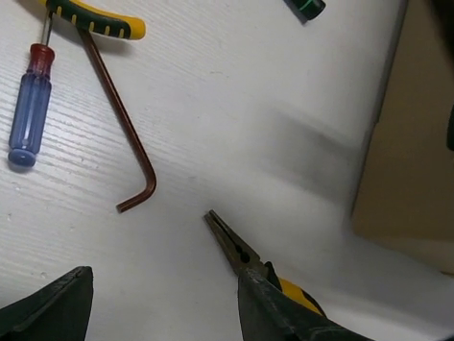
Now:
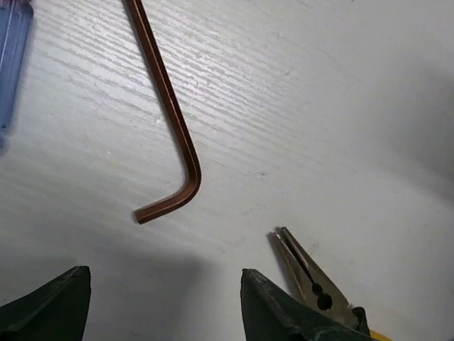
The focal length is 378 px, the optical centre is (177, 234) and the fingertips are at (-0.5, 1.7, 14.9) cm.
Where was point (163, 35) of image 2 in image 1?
[123, 98]
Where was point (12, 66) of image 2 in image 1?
[41, 115]
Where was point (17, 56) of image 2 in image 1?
[43, 109]
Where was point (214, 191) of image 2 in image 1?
[164, 189]
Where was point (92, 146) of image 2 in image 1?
[87, 164]
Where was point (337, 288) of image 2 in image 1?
[251, 248]
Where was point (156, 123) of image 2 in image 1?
[125, 149]
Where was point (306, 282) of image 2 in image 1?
[231, 245]
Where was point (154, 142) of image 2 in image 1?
[124, 160]
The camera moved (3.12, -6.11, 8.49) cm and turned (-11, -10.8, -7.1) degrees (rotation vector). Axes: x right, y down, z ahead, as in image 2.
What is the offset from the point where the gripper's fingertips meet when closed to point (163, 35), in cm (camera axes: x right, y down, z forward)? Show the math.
Same point in image 1: (123, 98)
Lens distortion: small
With the camera's turn undone = (123, 98) rotated by (11, 10.8, 7.1) degrees = (216, 8)
Disparity in x = 216 − 163 = 53 px
Pixels from centre = 216 − 177 = 39 px
Depth = (focal length × move right − pixels from centre × move ahead) ÷ disparity = (378 × 3.12 − 39 × 8.49) ÷ 53 = (1179.36 − 331.11) ÷ 53 = 848.25 ÷ 53 = 16.0 cm
Right of the camera = (x − centre x) × depth ÷ focal length = (163 − 177) × 16.0 ÷ 378 = -0.6 cm
Down from the camera = (y − centre y) × depth ÷ focal length = (35 − 234) × 16.0 ÷ 378 = -8.4 cm
Offset = (right, down, depth) − fingertips = (-0.6, -8.4, 16.0) − (-0.5, 1.7, 14.9) = (-0.1, -10.1, 1.1) cm
Between the fingers? no
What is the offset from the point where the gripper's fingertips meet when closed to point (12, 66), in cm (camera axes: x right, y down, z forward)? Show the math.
Same point in image 1: (41, 115)
Lens distortion: small
With the camera's turn undone = (41, 115) rotated by (11, 10.8, 7.1) degrees = (130, 24)
Disparity in x = 130 − 12 = 118 px
Pixels from centre = 130 − 177 = -47 px
Depth = (focal length × move right − pixels from centre × move ahead) ÷ disparity = (378 × 3.12 − (-47) × 8.49) ÷ 118 = (1179.36 − (-399.03)) ÷ 118 = 1578.39 ÷ 118 = 13.4 cm
Right of the camera = (x − centre x) × depth ÷ focal length = (12 − 177) × 13.4 ÷ 378 = -5.8 cm
Down from the camera = (y − centre y) × depth ÷ focal length = (66 − 234) × 13.4 ÷ 378 = -6.0 cm
Offset = (right, down, depth) − fingertips = (-5.8, -6.0, 13.4) − (-0.5, 1.7, 14.9) = (-5.3, -7.7, -1.5) cm
Between the fingers? no
